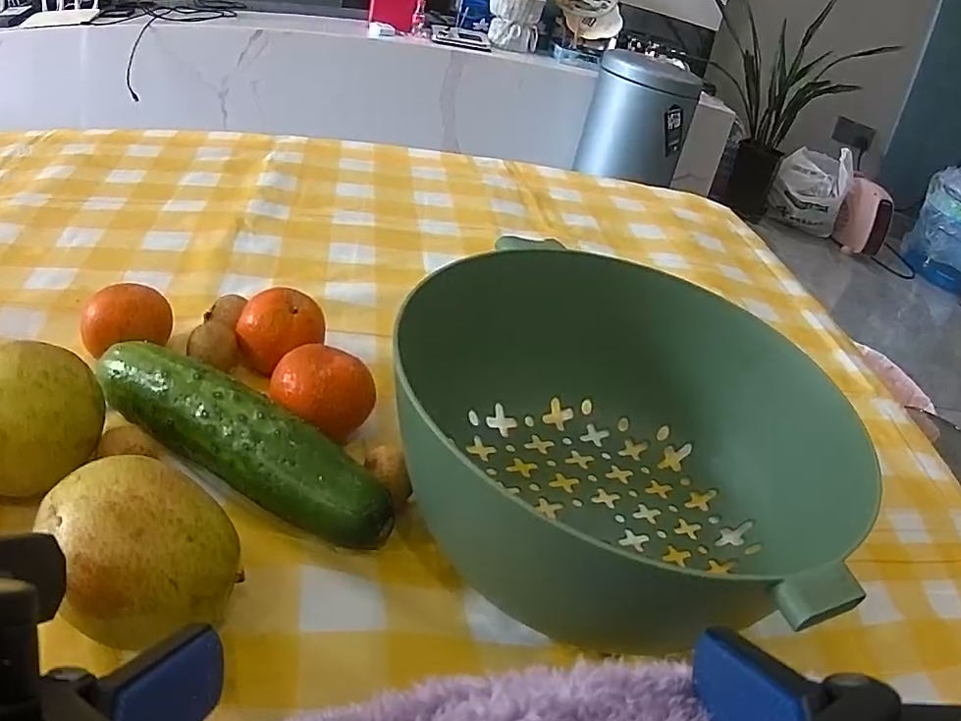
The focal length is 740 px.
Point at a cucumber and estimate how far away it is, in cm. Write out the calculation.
Position in the image: (217, 422)
Edge pixels: (223, 479), (272, 401)
Span in the image = √((272 - 223)² + (479 - 401)²) = 92 px
Physical span ≈ 3.5 cm
Distance from the camera = focal length · physical span / span in the image = 740 · 3.5 / 92 = 28.2 cm
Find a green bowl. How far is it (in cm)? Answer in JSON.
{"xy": [631, 463], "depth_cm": 35.0}
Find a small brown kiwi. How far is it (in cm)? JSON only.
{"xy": [212, 343], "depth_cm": 32.1}
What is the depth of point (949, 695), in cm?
27.4
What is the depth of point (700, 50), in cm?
183.1
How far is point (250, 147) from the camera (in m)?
0.571
